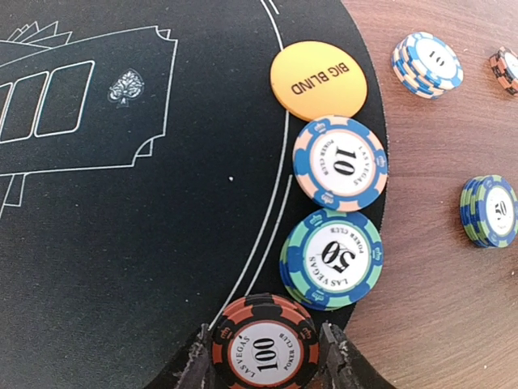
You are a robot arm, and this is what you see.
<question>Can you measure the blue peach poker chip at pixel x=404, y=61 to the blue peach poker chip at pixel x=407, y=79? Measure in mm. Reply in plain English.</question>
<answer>Close to 10 mm.</answer>
